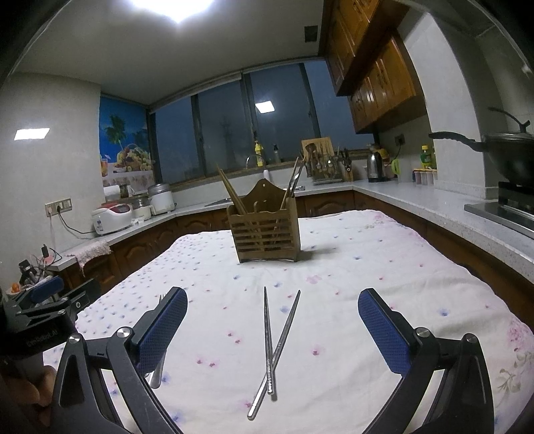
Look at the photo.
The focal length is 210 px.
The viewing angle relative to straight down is 79 degrees.
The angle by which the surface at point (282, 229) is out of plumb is 2 degrees.
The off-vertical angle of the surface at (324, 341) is 90 degrees.
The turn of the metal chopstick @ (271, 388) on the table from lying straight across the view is 88 degrees.
